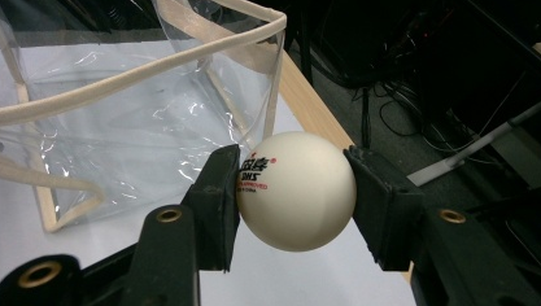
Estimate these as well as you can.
Input: Less than 4 cm from the camera: is that where the spot at pixel [180, 215] is? True or false?
Output: False
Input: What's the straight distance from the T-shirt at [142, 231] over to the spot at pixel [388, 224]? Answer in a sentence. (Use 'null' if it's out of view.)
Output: null
Input: Of the spot at pixel [396, 112] and the spot at pixel [306, 230], which lies nearer to the camera? Answer in a sentence.
Output: The spot at pixel [306, 230] is nearer.
Input: Find a small white ball and give the pixel. (Use 'null' if it's out of view.)
Output: [295, 189]
